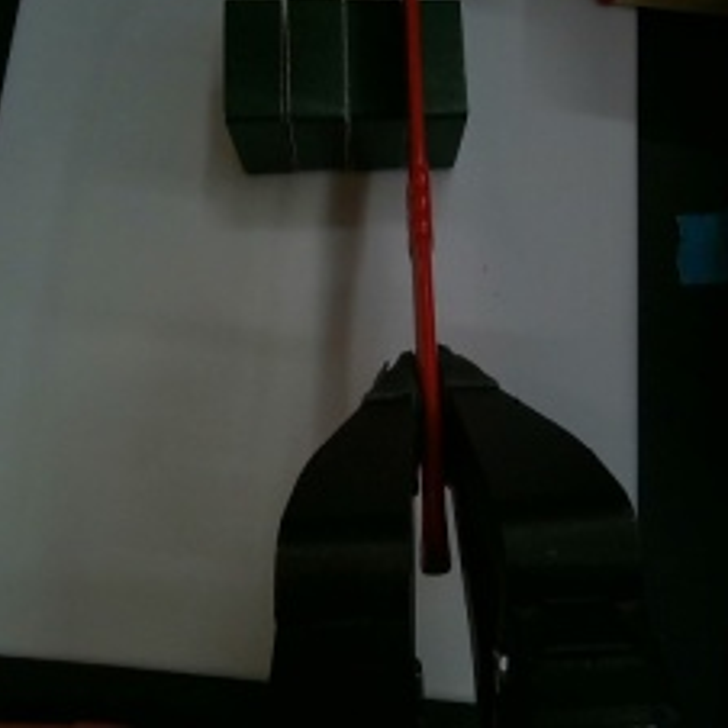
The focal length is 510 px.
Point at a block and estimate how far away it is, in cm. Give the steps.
Pixel: (256, 98)
Edges: (227, 87), (282, 83)
Size in the image = sqrt((282 - 227)**2 + (87 - 83)**2) = 55 px
Real size ~ 2.0 cm
Depth = focal length * real size / size in the image = 510 * 2.0 / 55 = 18.5 cm
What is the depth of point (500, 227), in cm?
23.0
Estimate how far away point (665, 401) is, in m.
0.23
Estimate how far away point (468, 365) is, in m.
0.12
